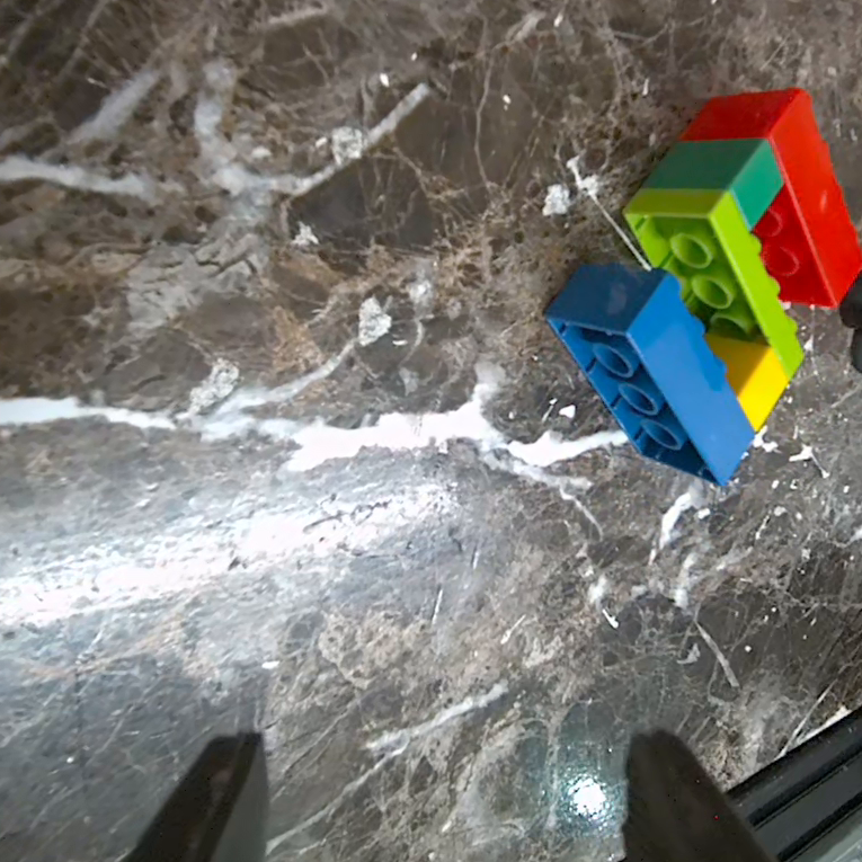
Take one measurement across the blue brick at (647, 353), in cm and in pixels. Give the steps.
True size: about 7.0 cm
Edges: (587, 265), (732, 475)
Apparent size = sqrt((732 - 587)^2 + (475 - 265)^2) = 255 px
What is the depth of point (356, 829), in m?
0.20
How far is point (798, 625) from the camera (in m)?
0.32
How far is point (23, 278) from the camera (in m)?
0.14
